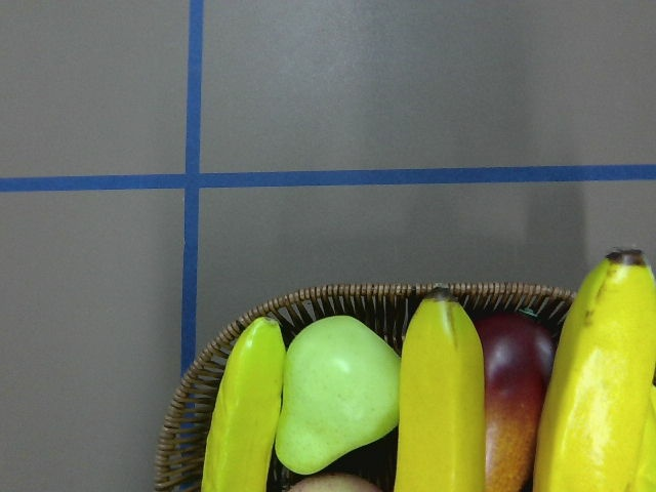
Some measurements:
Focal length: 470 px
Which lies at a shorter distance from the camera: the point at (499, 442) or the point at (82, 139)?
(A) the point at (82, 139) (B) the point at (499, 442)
B

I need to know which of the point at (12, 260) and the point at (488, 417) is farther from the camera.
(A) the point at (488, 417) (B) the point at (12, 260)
B

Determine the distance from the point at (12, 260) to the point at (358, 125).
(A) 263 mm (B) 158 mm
A

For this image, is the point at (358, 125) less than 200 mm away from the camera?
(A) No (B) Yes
A

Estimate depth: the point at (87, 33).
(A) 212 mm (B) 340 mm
B

